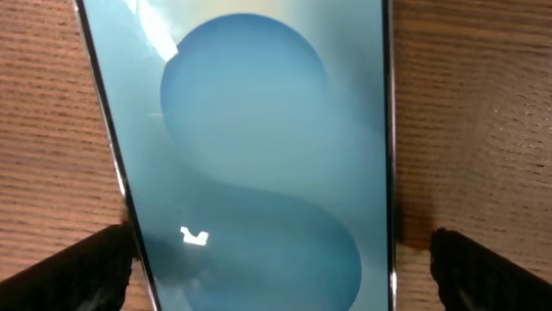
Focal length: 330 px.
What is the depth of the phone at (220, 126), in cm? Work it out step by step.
Physical span ≈ 7.8 cm
Edges: (107, 128), (393, 124)
Span in pixels = sqrt((393 - 107)^2 + (128 - 124)^2) = 286 px
Distance from the camera = focal length * physical span / span in pixels = 330 * 7.8 / 286 = 9.0 cm
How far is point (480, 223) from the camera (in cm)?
10.2
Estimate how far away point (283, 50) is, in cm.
8.4
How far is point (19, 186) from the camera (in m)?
0.094
